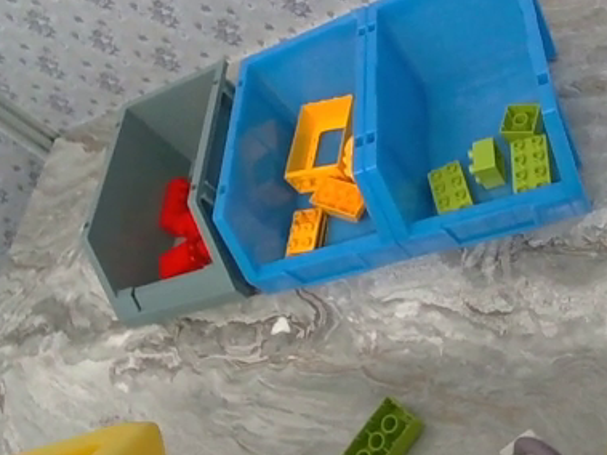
What's the distance to the spot at pixel column 5, row 4 from the camera position? Tell me briefly.
Roughly 893 mm from the viewpoint.

What's the distance to the spot at pixel column 237, row 53 from the camera position? Tell me briefly.
Roughly 913 mm from the viewpoint.

What's the distance to the spot at pixel column 252, row 268 from the camera position? Tell me briefly.
Roughly 575 mm from the viewpoint.

What's the distance to the spot at pixel column 180, row 210 from the camera position? Tell me briefly.
Roughly 743 mm from the viewpoint.

